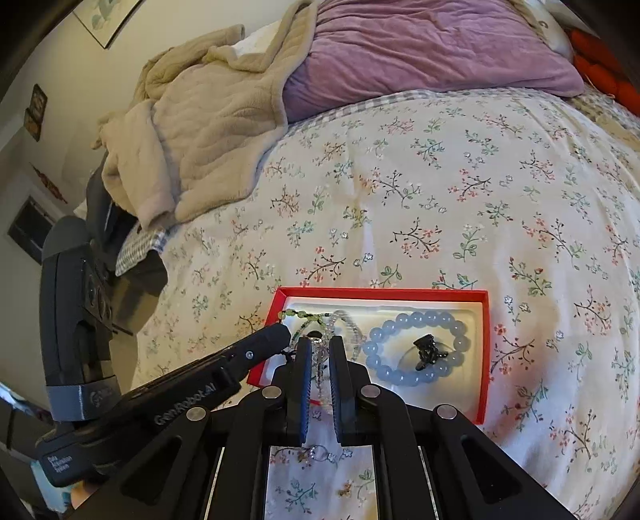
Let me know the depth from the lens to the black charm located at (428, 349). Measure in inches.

6.0

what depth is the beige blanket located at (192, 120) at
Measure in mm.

524

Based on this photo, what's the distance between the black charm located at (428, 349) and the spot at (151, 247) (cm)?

75.6

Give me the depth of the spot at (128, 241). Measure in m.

0.791

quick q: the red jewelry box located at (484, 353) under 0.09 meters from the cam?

no

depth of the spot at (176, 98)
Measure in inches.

20.4

